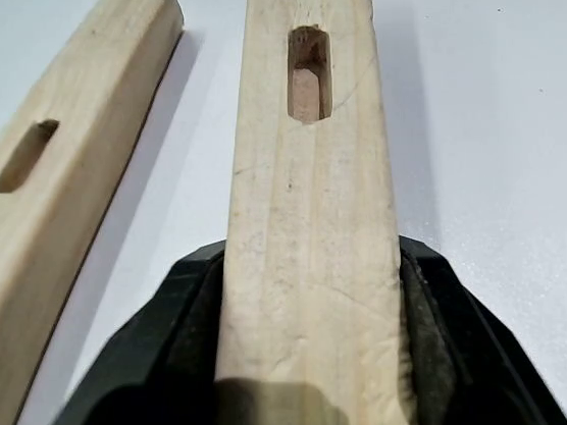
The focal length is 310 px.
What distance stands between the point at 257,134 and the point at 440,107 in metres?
0.08

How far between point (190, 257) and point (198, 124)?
7.7 cm

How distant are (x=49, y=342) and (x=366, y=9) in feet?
0.50

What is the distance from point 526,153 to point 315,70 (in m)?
0.08

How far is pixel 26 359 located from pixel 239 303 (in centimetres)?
7.2

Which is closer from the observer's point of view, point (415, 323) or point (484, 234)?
point (415, 323)

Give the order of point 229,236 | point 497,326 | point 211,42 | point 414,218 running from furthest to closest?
point 211,42 > point 414,218 > point 229,236 > point 497,326

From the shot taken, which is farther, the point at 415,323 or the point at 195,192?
the point at 195,192

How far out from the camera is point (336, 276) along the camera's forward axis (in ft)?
0.24

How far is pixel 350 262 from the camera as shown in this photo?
0.242 ft

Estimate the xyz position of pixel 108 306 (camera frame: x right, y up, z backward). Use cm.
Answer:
(-5.6, -3.0, -10.3)

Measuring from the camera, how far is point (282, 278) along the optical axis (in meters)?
0.07

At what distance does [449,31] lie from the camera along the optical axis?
14.8 cm

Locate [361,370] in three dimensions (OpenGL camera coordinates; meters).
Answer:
(0.017, -0.034, -0.064)

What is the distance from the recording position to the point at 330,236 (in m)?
0.08

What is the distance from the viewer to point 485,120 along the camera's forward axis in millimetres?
120

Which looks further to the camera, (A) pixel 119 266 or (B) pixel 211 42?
(B) pixel 211 42

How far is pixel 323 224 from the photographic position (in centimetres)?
7.9

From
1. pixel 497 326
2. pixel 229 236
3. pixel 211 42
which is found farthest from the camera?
pixel 211 42

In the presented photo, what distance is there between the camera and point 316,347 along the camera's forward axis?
0.219 ft

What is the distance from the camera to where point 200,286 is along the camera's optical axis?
0.07 m

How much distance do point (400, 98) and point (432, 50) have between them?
0.03 metres

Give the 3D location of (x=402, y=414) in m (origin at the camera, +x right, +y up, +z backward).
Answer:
(0.025, -0.042, -0.061)
